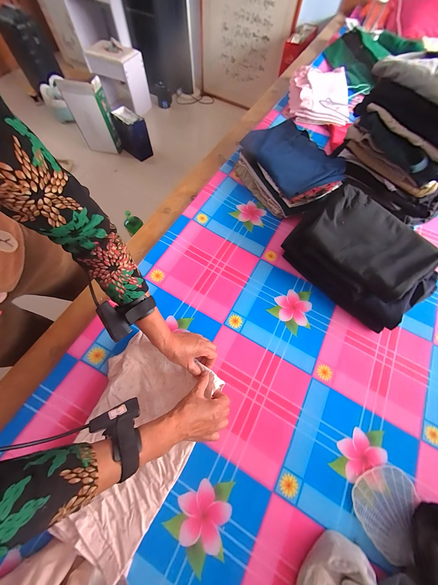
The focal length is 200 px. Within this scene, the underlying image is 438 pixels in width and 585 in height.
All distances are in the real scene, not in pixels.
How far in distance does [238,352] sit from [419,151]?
2.261ft

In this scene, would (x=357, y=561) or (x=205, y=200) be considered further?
(x=205, y=200)

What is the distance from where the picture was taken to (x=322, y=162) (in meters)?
0.636

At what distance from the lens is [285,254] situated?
0.595 metres

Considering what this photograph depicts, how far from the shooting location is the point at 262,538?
36.1 cm

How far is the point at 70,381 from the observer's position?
1.405 ft

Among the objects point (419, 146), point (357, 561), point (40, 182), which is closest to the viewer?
point (40, 182)

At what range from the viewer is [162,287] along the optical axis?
21.18 inches

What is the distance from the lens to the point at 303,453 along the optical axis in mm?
417

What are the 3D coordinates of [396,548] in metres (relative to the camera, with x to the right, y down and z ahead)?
(0.324, 0.467, 0.364)

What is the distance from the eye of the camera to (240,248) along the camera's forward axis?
24.06 inches

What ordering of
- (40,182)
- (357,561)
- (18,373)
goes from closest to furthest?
1. (40,182)
2. (357,561)
3. (18,373)

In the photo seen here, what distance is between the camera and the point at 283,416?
0.441m

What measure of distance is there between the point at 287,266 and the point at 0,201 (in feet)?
1.931

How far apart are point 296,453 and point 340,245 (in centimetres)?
48.3

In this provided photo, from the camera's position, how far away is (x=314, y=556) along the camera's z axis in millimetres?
343

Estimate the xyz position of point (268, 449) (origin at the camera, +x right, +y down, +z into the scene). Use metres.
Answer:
(0.105, 0.331, 0.416)

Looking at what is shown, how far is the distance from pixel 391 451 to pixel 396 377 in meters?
0.159

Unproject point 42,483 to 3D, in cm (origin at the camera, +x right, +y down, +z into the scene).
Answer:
(-18.7, 20.2, 20.4)

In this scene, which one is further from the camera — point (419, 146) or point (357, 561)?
point (419, 146)

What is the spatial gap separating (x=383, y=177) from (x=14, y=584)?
3.851 feet

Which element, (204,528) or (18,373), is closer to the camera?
(204,528)

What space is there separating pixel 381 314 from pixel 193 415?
0.487 metres
